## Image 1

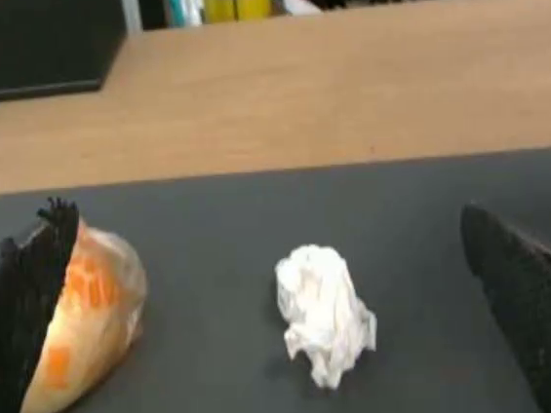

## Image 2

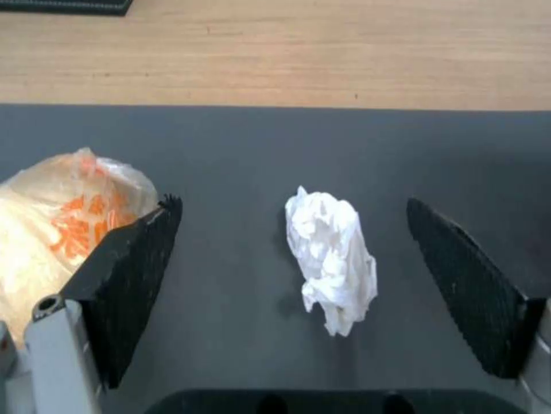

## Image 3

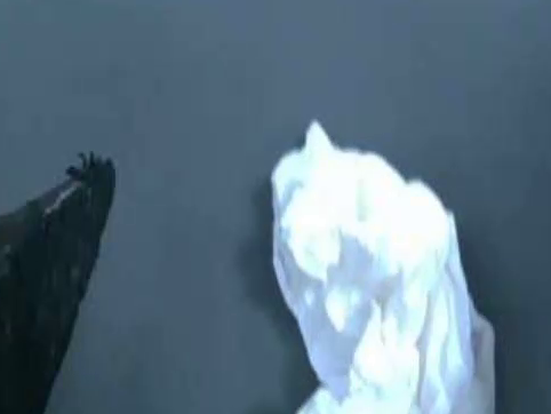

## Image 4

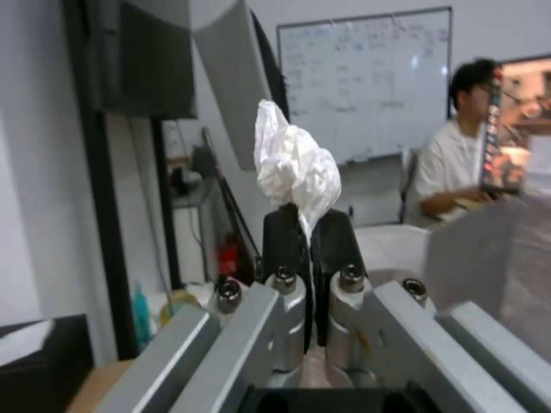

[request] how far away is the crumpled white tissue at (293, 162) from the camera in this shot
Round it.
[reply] 12 cm
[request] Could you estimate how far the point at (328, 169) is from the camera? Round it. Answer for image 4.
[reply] 12 cm
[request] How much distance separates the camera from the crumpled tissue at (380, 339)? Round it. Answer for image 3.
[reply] 10 cm
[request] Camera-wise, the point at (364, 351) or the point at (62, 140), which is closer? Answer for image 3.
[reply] the point at (364, 351)
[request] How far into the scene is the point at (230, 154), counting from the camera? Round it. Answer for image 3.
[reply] 16 cm
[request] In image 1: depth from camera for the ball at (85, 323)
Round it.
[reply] 22 cm
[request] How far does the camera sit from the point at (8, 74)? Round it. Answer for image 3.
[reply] 17 cm
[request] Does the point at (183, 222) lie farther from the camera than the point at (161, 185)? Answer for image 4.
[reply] yes
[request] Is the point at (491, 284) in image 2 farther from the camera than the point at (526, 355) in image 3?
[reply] no
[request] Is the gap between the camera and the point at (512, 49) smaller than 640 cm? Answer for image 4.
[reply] yes
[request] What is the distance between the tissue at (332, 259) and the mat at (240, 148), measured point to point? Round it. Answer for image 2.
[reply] 12 cm
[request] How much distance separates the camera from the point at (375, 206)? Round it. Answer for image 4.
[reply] 295 cm
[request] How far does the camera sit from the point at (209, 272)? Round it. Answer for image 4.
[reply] 193 cm
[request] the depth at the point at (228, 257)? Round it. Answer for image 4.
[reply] 266 cm
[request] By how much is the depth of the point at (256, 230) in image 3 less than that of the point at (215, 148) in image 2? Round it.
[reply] 7 cm
